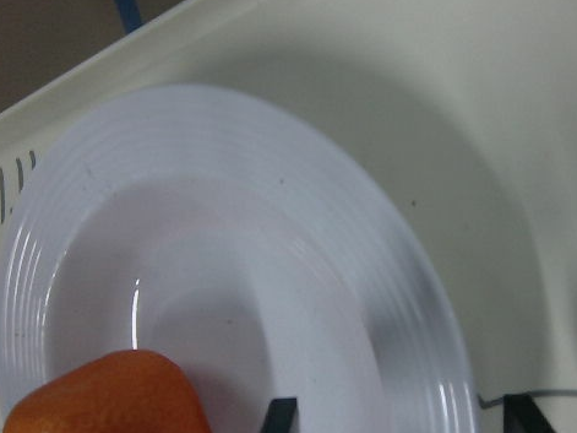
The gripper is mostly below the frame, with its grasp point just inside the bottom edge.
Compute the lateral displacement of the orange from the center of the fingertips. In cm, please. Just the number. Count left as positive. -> 9.4
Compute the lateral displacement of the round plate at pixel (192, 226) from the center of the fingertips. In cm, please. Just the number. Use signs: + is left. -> 7.7
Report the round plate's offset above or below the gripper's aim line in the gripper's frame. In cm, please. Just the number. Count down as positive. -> -5.0
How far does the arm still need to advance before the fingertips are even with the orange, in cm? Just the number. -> 3.3
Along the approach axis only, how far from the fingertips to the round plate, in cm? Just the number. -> 6.7
